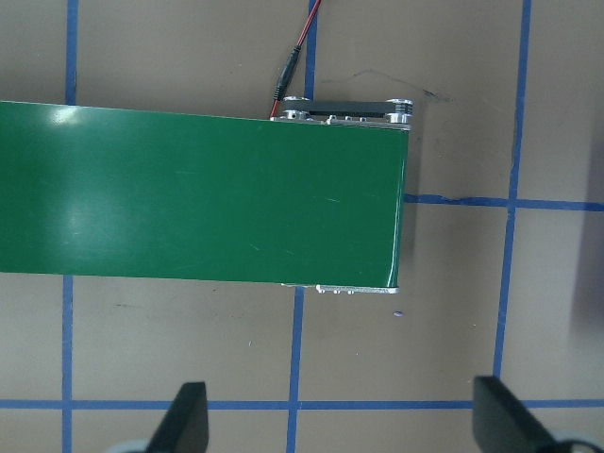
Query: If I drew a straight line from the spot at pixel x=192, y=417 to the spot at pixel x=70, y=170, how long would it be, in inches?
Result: Roughly 12.9 inches.
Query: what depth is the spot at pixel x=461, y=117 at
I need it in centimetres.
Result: Roughly 48.1 centimetres.
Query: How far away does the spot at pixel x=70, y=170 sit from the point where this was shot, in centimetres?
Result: Roughly 38.3 centimetres.
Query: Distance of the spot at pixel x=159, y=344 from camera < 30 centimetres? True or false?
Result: False.
